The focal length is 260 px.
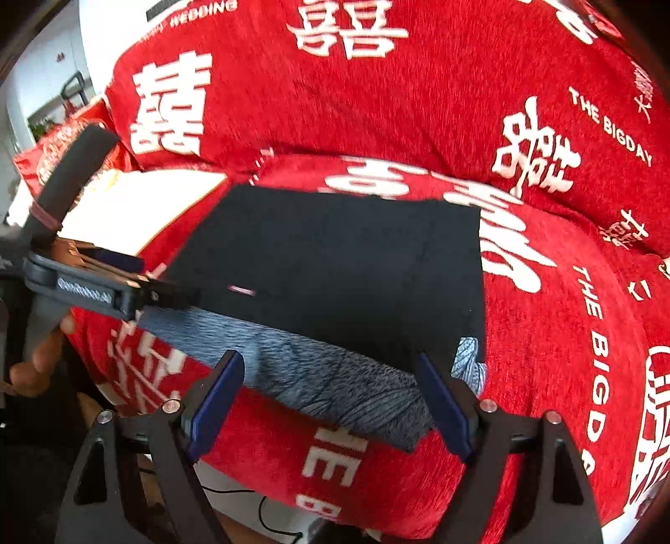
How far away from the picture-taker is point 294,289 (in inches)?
7.31

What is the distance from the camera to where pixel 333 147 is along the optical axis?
1.481 feet

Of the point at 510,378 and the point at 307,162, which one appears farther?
the point at 307,162

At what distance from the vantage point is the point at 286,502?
15.4 centimetres

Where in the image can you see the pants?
(335,268)

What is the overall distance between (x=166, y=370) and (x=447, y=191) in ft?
1.55

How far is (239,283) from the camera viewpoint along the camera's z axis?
194 millimetres

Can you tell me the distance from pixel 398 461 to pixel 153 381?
0.26 metres

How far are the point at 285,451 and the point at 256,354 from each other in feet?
0.32

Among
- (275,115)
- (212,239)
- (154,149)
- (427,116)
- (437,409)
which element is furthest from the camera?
(154,149)

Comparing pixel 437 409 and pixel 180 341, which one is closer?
pixel 437 409

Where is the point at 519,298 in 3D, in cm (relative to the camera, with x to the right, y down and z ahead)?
(20.0, 1.6, 21.7)

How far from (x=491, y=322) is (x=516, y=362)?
1.79 inches

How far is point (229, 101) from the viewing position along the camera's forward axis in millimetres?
442

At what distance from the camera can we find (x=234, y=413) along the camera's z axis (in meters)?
0.20

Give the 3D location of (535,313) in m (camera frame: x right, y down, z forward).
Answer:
(0.215, 0.032, 0.205)

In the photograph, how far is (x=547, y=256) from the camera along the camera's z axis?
0.26 m

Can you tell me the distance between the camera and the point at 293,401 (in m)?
0.15
